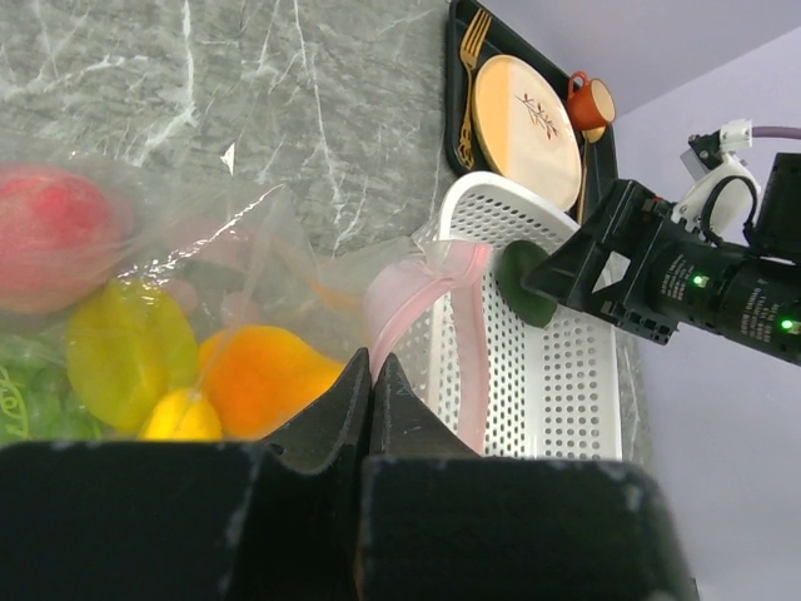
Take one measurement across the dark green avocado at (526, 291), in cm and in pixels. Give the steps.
Real span ≈ 9.0 cm
Edge pixels: (517, 240), (532, 325)
Span in the image = √((532 - 517)² + (325 - 240)²) = 86 px
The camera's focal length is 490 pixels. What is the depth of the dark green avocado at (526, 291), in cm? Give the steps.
Distance from the camera = focal length · real span / span in the image = 490 · 9.0 / 86 = 51.3 cm
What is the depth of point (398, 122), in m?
0.483
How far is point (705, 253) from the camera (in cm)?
32.3
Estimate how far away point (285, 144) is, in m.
0.397
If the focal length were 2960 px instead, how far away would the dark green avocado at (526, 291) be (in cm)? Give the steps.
Distance from the camera = focal length · real span / span in the image = 2960 · 9.0 / 86 = 309.8 cm
